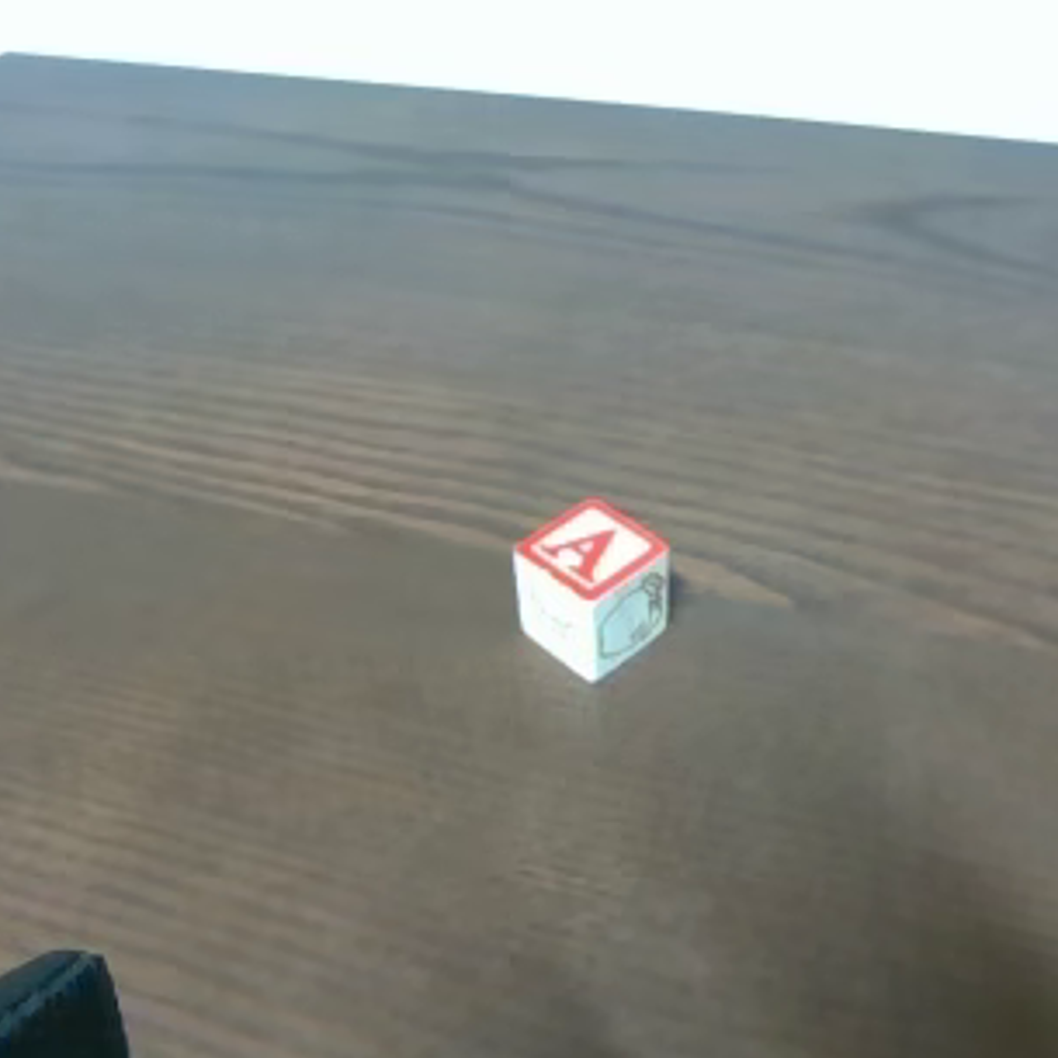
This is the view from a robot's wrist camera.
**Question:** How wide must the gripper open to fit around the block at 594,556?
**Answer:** 1.6 inches

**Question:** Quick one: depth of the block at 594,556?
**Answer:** 11.3 inches

